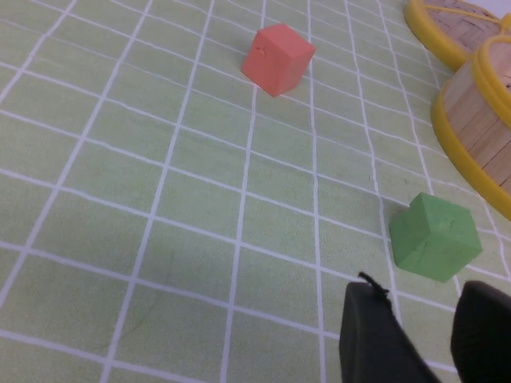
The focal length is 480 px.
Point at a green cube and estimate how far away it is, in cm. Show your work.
Position in the image: (436, 237)
Endpoints: (390, 222), (478, 254)
Size in pixels = √((478 - 390)² + (254 - 222)²) = 94 px
True size ≈ 5.4 cm
Distance = focal length · true size / size in pixels = 480 · 5.4 / 94 = 27.6 cm
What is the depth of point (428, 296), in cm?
28.5
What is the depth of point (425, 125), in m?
0.424
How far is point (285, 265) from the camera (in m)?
0.260
